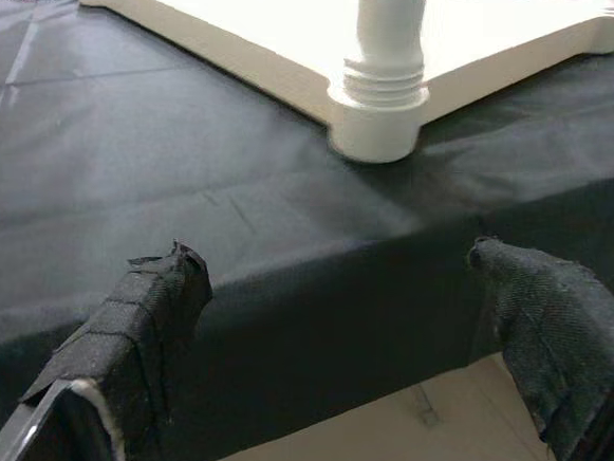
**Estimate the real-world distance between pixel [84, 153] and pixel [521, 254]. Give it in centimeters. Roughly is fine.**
25 centimetres

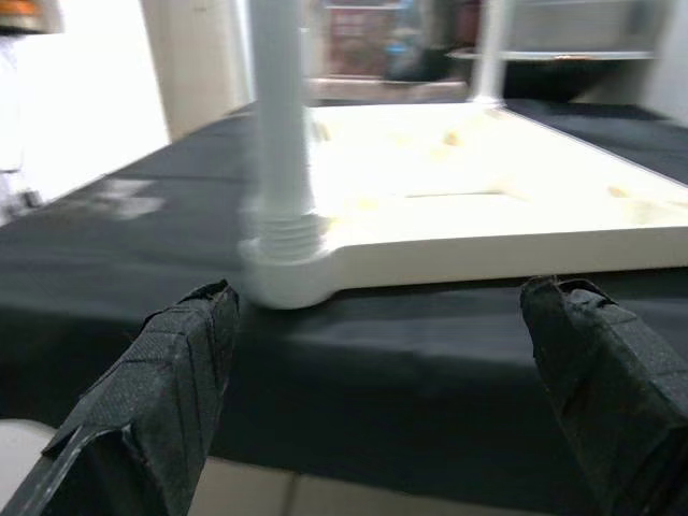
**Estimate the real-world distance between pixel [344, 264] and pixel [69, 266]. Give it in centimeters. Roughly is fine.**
22 centimetres

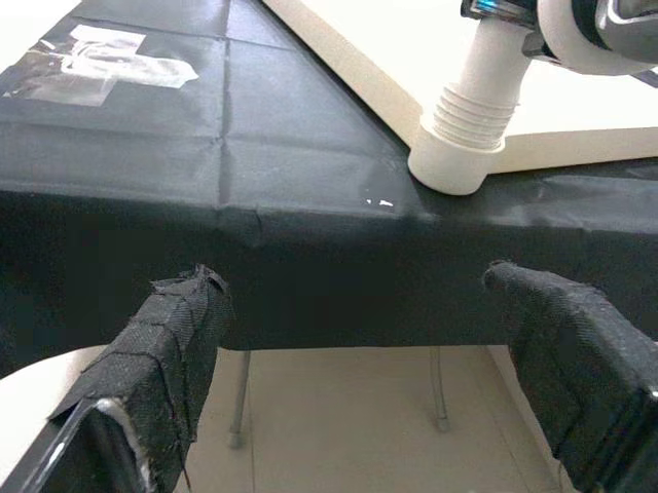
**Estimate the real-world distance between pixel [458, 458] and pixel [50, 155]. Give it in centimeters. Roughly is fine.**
89 centimetres

